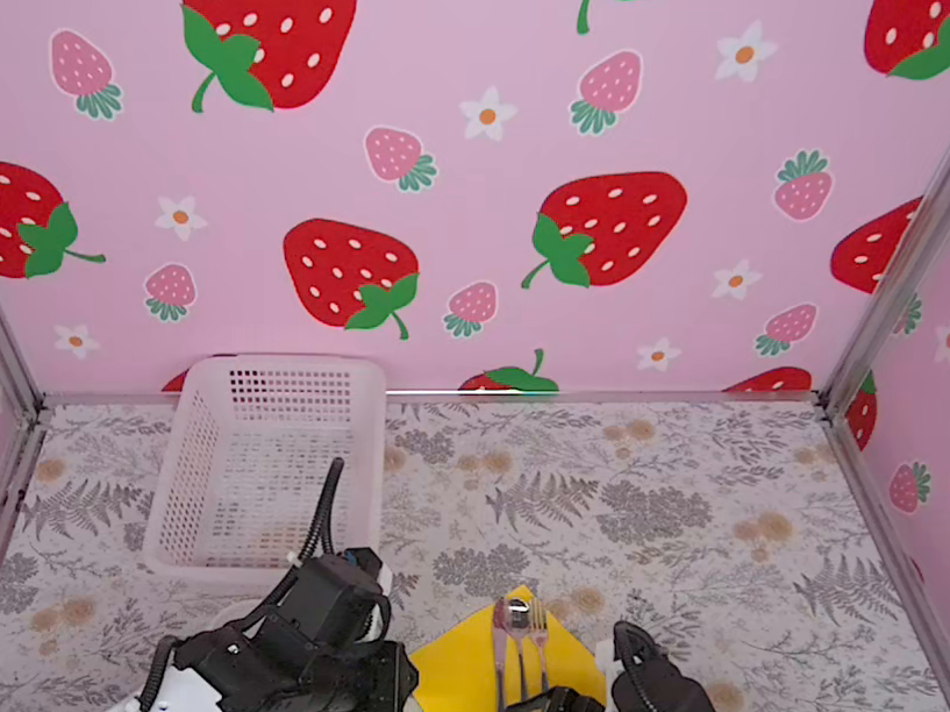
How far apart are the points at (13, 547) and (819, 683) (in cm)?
98.2
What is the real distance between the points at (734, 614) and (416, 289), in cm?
57.7
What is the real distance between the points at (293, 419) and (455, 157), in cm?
41.3
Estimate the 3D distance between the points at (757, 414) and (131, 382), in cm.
92.0
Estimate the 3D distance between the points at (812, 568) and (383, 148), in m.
0.74
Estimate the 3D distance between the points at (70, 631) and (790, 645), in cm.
84.4
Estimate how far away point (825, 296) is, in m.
1.15
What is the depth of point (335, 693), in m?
0.68
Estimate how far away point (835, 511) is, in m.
1.12
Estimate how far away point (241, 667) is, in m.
0.59
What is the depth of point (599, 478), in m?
1.16
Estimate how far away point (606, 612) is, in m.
1.02
